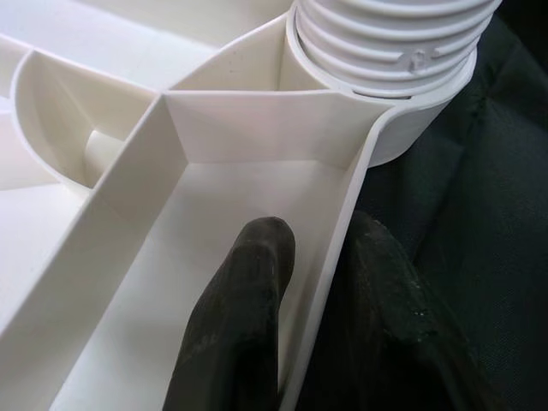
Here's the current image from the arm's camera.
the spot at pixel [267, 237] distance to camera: 3 in
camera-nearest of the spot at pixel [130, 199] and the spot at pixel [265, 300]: The spot at pixel [265, 300]
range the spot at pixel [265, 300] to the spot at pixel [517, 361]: 3 in
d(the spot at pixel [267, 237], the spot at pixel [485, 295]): 3 in
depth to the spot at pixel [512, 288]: 4 in
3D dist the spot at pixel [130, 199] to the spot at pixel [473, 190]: 5 in
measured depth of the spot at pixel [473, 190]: 5 in
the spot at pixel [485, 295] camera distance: 4 in
